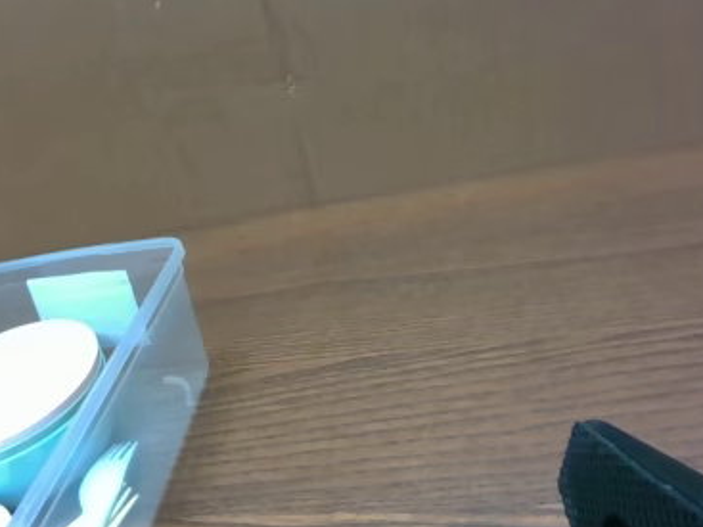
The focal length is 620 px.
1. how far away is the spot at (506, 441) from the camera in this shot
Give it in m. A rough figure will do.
I'd estimate 0.34 m.
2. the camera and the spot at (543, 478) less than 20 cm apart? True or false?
False
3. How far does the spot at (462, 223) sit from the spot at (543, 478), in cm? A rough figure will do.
Looks like 27 cm.
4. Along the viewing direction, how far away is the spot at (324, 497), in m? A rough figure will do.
I'd say 0.33 m.
